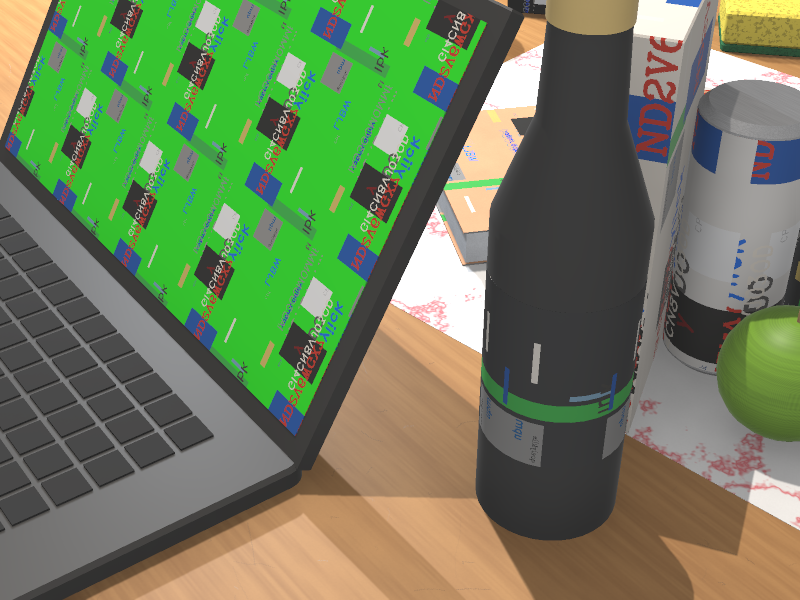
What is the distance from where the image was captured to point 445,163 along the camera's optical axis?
495mm

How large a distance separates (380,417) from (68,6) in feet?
1.041

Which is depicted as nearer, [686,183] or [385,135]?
[385,135]

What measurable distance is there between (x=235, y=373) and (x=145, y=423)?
0.046 meters

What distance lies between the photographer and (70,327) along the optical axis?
609 millimetres

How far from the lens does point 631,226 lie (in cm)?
43.4

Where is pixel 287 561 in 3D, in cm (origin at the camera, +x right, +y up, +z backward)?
(-4.5, -10.5, -50.1)

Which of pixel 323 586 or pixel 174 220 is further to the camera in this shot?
pixel 174 220

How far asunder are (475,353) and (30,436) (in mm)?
213

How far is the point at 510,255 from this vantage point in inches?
17.47

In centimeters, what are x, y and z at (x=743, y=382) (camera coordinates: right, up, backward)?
(14.8, -3.6, -53.7)

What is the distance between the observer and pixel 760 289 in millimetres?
565

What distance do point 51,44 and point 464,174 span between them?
0.250 m

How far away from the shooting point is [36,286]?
638 mm

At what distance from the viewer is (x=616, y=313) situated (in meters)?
0.450

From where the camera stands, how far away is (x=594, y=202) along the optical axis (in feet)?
1.398

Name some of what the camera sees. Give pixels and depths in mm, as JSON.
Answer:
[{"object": "bottle", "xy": [565, 286], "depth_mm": 438}]

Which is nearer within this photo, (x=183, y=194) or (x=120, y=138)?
(x=183, y=194)
